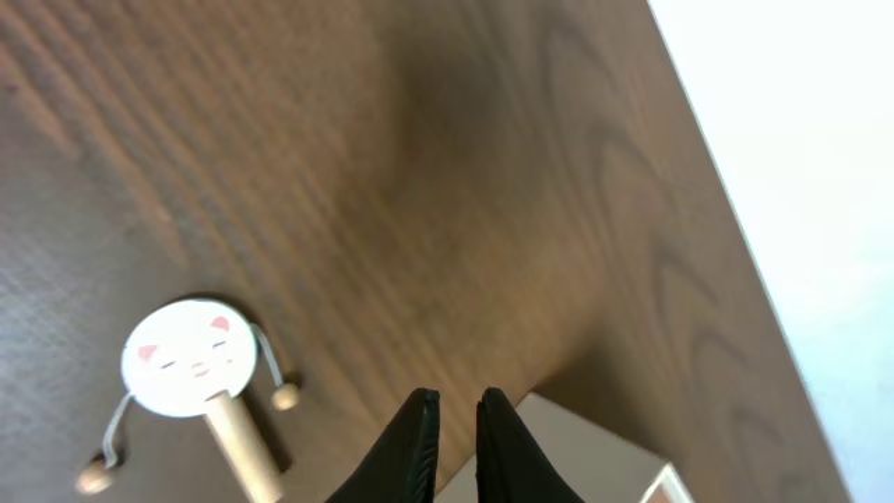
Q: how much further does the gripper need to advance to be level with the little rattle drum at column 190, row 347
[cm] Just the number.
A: 9
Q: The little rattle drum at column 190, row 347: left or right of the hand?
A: left
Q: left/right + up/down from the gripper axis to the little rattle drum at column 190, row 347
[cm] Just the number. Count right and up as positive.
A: (-11, -5)
